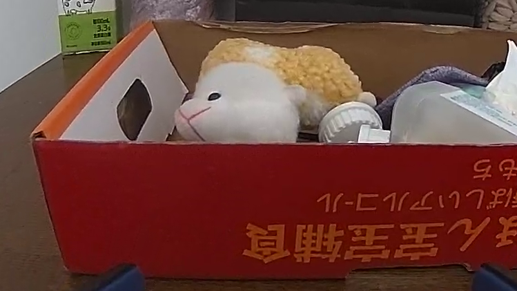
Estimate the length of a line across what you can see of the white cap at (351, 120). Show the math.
Real span ≈ 3.7 cm
Edges: (319, 137), (374, 109)
Apparent span = √((374 − 319)² + (137 − 109)²) = 62 px
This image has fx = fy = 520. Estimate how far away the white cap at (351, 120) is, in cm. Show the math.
Depth = focal length × real span / apparent span = 520 × 3.7 / 62 = 31.0 cm
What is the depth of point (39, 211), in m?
0.267
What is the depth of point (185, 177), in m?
0.195
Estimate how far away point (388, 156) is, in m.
0.196
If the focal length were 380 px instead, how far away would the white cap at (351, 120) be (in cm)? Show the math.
Depth = focal length × real span / apparent span = 380 × 3.7 / 62 = 22.7 cm
